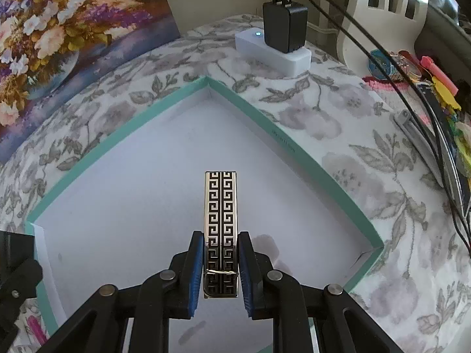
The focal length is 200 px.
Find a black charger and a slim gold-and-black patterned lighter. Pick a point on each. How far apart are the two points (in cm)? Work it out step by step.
Black charger: pixel (284, 25), depth ≈ 16.4 cm
Slim gold-and-black patterned lighter: pixel (220, 212), depth ≈ 11.9 cm
Difference across the image ≈ 21.0 cm
Depth difference = 16.4 − 11.9 = 4.5 cm
Straight-line distance = √(difference across the image² + depth difference²) = √(21.0² + 4.5²) = 21.5 cm
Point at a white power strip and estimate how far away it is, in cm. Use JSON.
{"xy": [273, 52], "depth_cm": 20.9}
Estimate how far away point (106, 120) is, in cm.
24.2
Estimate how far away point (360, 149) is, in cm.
16.1
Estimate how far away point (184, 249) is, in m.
0.150
